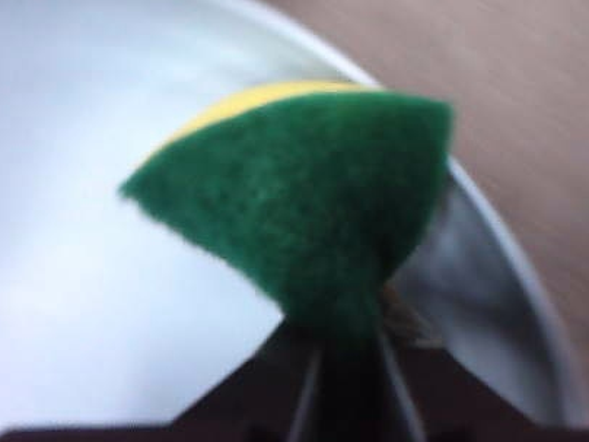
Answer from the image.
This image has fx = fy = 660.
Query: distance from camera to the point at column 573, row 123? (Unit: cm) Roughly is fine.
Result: ~27 cm.
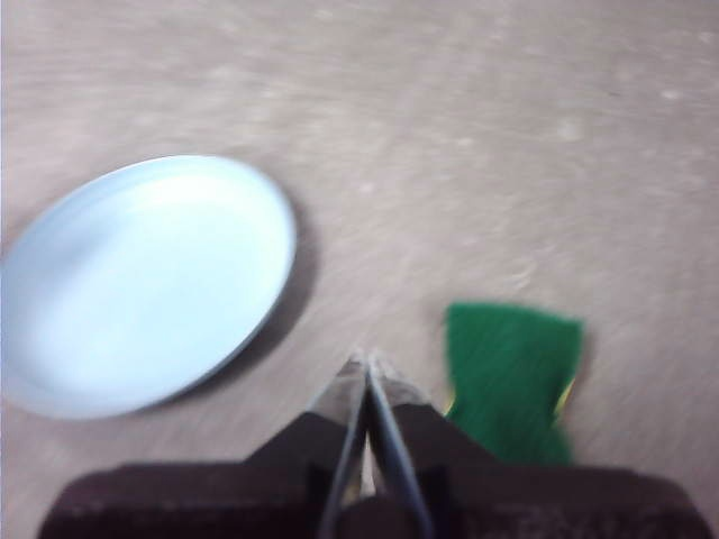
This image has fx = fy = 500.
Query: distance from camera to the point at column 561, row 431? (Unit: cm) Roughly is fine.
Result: ~25 cm.
